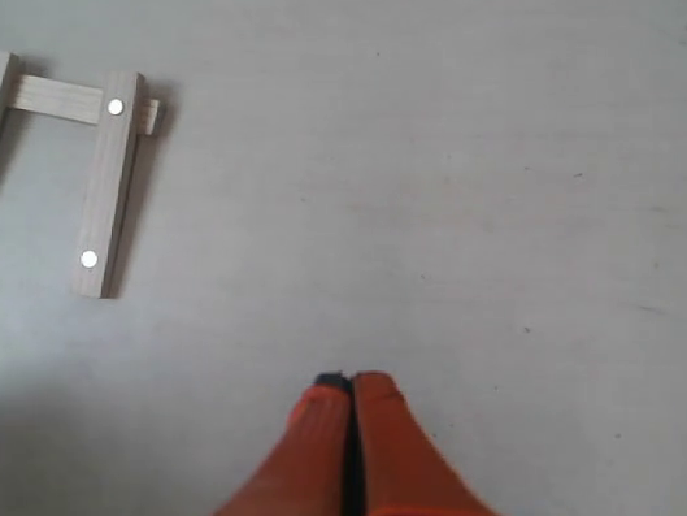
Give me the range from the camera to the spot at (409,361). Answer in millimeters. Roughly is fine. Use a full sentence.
The depth of the spot at (409,361) is 278 mm.
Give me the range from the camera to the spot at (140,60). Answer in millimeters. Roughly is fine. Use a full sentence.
The depth of the spot at (140,60) is 328 mm.
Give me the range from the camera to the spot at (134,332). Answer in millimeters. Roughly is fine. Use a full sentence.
The depth of the spot at (134,332) is 308 mm.
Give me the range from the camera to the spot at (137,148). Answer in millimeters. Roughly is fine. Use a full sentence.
The depth of the spot at (137,148) is 321 mm.
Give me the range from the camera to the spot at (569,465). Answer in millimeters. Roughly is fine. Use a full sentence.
The depth of the spot at (569,465) is 258 mm.
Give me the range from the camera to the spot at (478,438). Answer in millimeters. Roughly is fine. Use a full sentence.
The depth of the spot at (478,438) is 267 mm.
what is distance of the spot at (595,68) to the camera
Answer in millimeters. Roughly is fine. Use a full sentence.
Along the camera's viewing axis, the spot at (595,68) is 277 mm out.
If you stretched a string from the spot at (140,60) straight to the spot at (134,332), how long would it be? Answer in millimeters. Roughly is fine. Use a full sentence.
The straight-line distance between the spot at (140,60) and the spot at (134,332) is 137 mm.
